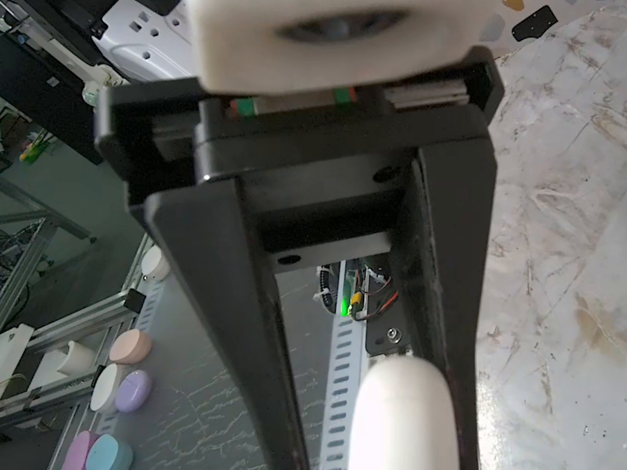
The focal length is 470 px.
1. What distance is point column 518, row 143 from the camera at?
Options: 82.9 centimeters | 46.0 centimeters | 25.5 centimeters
46.0 centimeters
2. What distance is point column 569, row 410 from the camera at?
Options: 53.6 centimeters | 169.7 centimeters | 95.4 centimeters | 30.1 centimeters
30.1 centimeters
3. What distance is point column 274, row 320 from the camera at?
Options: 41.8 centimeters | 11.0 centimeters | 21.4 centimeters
11.0 centimeters
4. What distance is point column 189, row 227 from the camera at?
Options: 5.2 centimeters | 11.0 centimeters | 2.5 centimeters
11.0 centimeters
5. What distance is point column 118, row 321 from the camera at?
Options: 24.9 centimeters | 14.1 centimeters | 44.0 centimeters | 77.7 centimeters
77.7 centimeters
